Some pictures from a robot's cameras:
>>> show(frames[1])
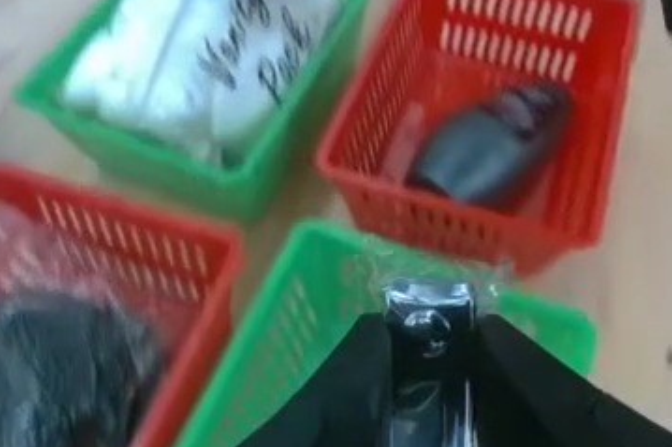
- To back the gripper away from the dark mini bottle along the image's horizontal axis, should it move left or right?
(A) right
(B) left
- (B) left
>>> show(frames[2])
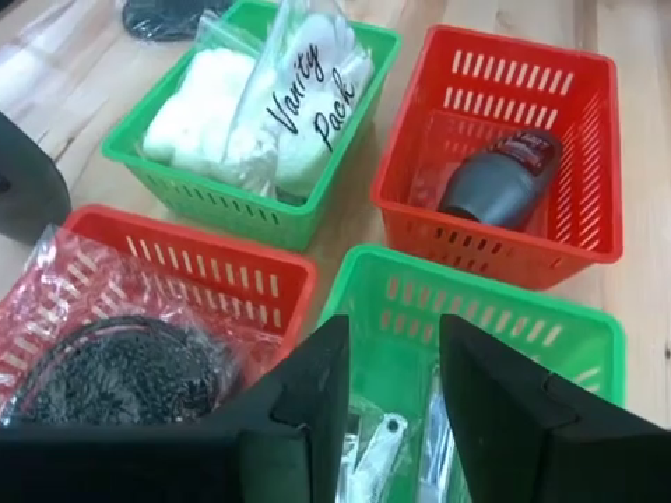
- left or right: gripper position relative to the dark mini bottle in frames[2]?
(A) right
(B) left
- (B) left
